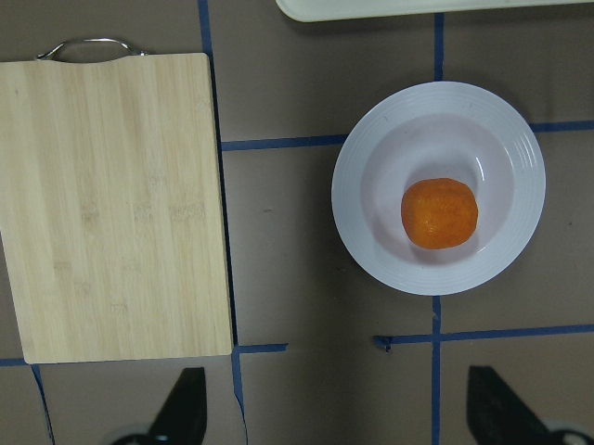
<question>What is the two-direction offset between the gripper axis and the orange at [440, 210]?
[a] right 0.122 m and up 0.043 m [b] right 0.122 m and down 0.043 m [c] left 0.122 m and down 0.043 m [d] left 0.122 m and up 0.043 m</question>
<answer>[a]</answer>
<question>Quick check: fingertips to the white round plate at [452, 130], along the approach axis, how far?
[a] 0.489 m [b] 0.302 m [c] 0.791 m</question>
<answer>[b]</answer>
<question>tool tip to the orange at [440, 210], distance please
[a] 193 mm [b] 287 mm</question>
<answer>[b]</answer>
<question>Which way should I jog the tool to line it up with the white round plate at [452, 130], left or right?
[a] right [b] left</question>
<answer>[a]</answer>
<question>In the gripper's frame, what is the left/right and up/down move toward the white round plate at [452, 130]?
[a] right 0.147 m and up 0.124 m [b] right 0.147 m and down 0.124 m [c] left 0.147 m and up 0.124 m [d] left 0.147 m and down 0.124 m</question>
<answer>[a]</answer>
